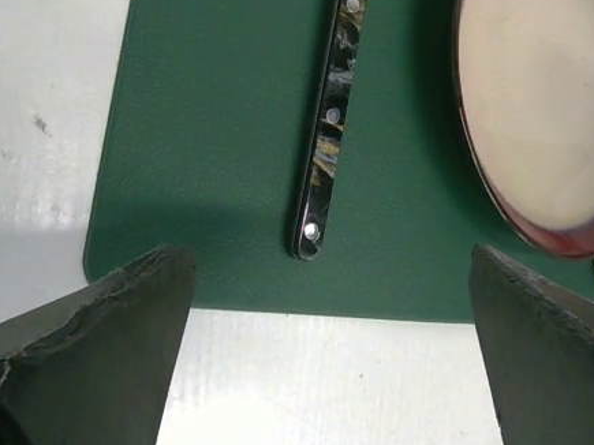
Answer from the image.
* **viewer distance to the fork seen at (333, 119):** 211 mm.
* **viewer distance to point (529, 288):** 105 mm.
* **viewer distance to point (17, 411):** 73 mm.
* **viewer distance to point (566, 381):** 87 mm.
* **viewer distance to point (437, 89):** 251 mm.
